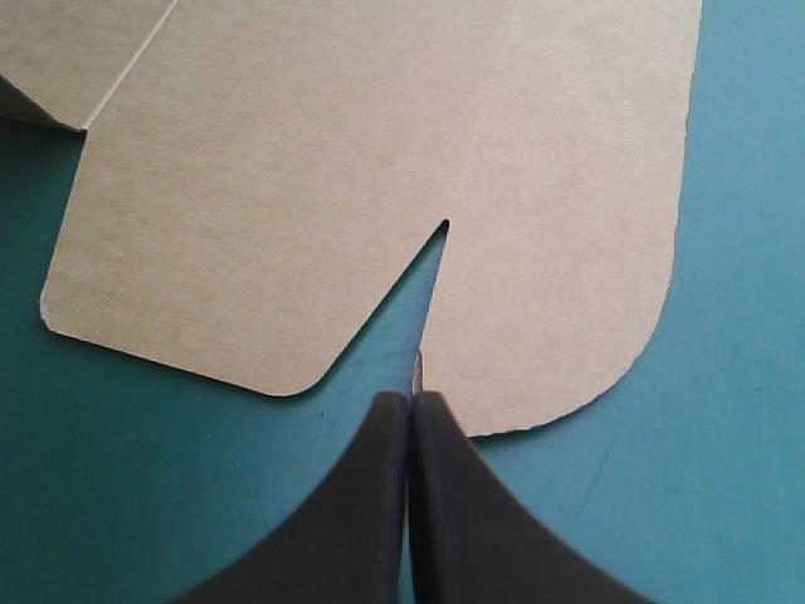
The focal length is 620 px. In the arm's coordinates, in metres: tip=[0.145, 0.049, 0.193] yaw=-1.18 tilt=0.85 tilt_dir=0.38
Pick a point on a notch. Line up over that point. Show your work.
Notch: pixel (440, 232)
Spot straight below the gripper: (396, 511)
Offset right in the image ≈ 0.017 m
Offset up in the image ≈ 0.115 m
Image right, in the arm's axes = (cos(yaw), sin(yaw)) = (cos(-1.18), sin(-1.18)) = (0.381, -0.925)
Image up, in the arm's axes = (-sin(yaw), cos(yaw)) = (0.925, 0.381)
Move = offset right · image right + offset up · image up = 0.017 · (0.381, -0.925) + 0.115 · (0.925, 0.381) = (0.113, 0.028) m
Target = tip + move = (0.145, 0.049) + (0.113, 0.028) = (0.258, 0.077) m
Distance to move = √(0.113² + 0.028²) = 0.116 m
Lined up already (within 0.02 m)? 0.116 ≥ 0.02, so no
